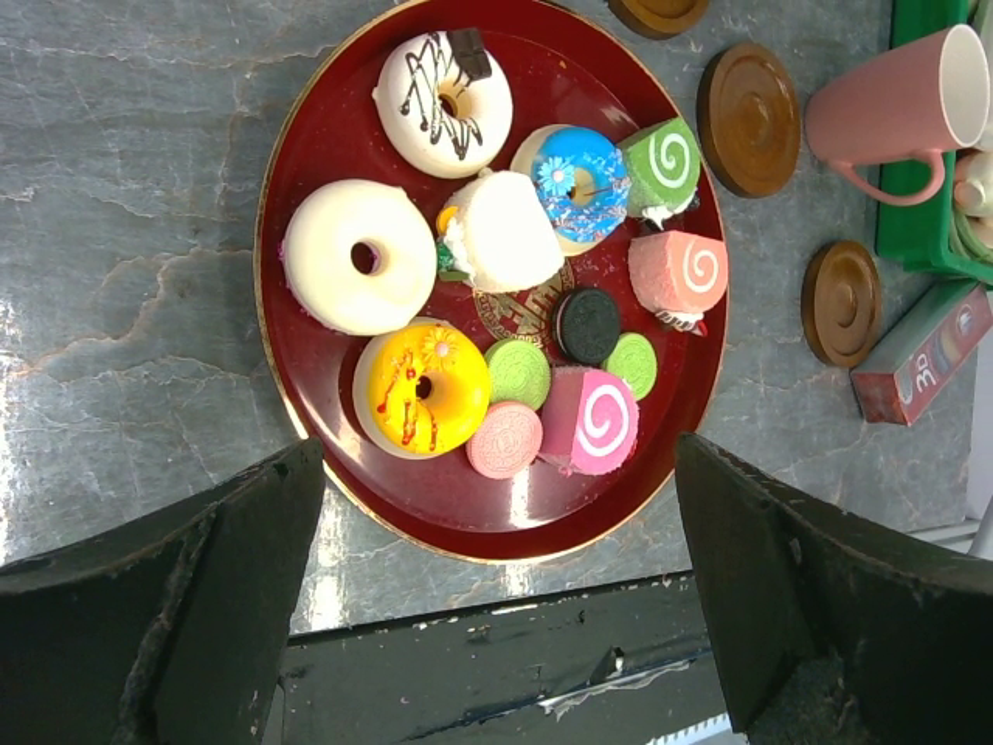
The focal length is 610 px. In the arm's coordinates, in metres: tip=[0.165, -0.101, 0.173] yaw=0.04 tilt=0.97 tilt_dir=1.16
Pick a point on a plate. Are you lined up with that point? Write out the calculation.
Plate: pixel (323, 132)
Spot straight below the gripper: (314, 406)
Offset right in the picture ~ 0.004 m
Offset up in the picture ~ 0.128 m
Picture right, in the arm's axes = (cos(yaw), sin(yaw)) = (cos(0.04), sin(0.04)) = (0.999, 0.040)
Picture up, in the arm's axes = (-sin(yaw), cos(yaw)) = (-0.040, 0.999)
Move = offset right * picture right + offset up * picture up = 0.004 * (0.999, 0.040) + 0.128 * (-0.040, 0.999) = (-0.001, 0.128) m
Target = tip + move = (0.165, -0.101) + (-0.001, 0.128) = (0.164, 0.027) m
Distance to move = sqrt((-0.001)**2 + 0.128**2) = 0.128 m
Lined up (within 0.02 m)? 0.128 >= 0.02, so no
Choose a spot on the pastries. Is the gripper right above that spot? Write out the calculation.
Pastries: pixel (360, 256)
Spot straight below the gripper: (314, 406)
Offset right in the picture ~ 0.019 m
Offset up in the picture ~ 0.070 m
Picture right, in the arm's axes = (cos(yaw), sin(yaw)) = (cos(0.04), sin(0.04)) = (0.999, 0.040)
Picture up, in the arm's axes = (-sin(yaw), cos(yaw)) = (-0.040, 0.999)
Move = offset right * picture right + offset up * picture up = 0.019 * (0.999, 0.040) + 0.070 * (-0.040, 0.999) = (0.016, 0.071) m
Target = tip + move = (0.165, -0.101) + (0.016, 0.071) = (0.181, -0.030) m
Distance to move = sqrt(0.016**2 + 0.071**2) = 0.073 m
Lined up (within 0.02 m)? 0.073 >= 0.02, so no
